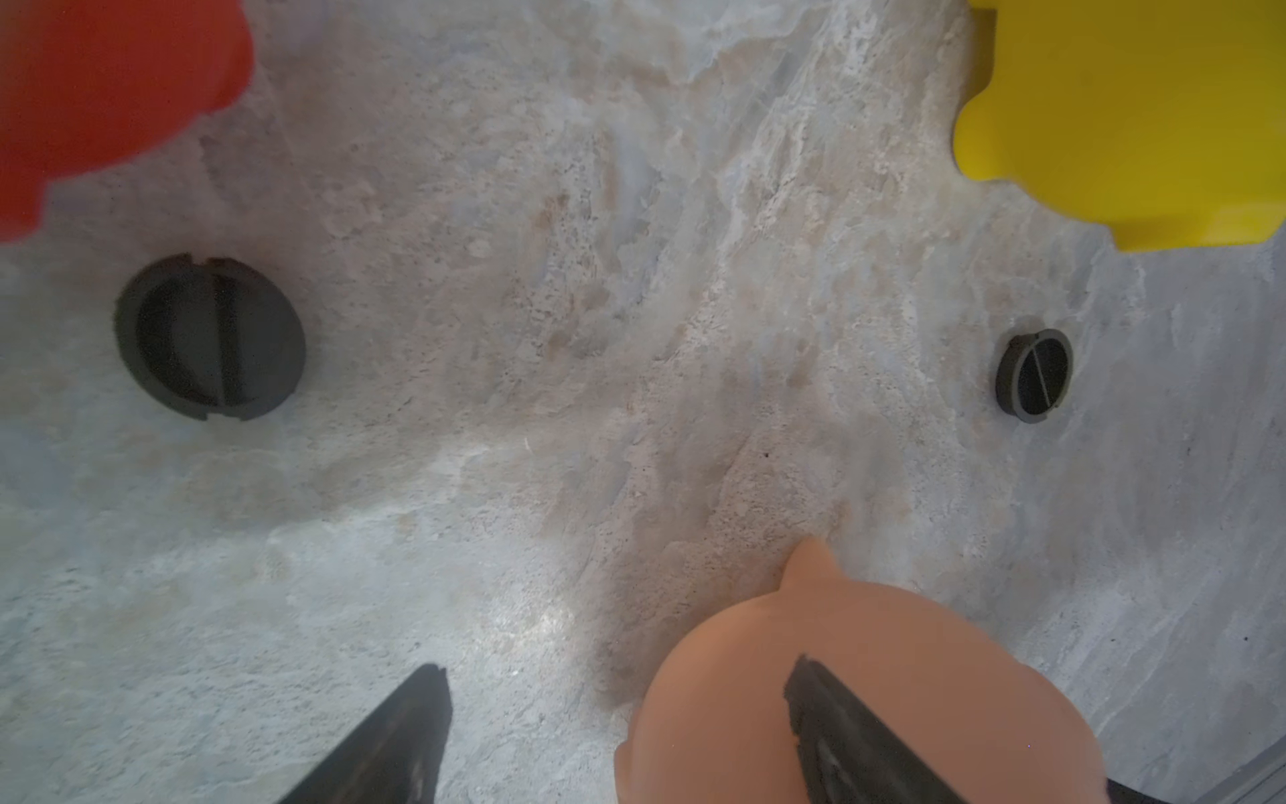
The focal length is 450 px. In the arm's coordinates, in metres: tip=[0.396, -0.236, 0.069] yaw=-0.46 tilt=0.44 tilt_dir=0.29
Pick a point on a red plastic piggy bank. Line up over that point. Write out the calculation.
Red plastic piggy bank: pixel (104, 91)
Spot straight below the gripper: (570, 564)
Gap right in the picture ≈ -0.073 m
Gap up in the picture ≈ 0.098 m
Picture right, in the arm's axes = (cos(yaw), sin(yaw)) = (cos(-0.46), sin(-0.46)) = (0.896, -0.444)
Picture up, in the arm's axes = (-sin(yaw), cos(yaw)) = (0.444, 0.896)
Move = gap right × picture right + gap up × picture up = -0.073 × (0.896, -0.444) + 0.098 × (0.444, 0.896) = (-0.022, 0.120) m
Target = tip + move = (0.396, -0.236) + (-0.022, 0.120) = (0.374, -0.116) m
Distance to move = √((-0.022)² + 0.120²) = 0.122 m
Lined up already (within 0.02 m)? 0.122 ≥ 0.02, so no
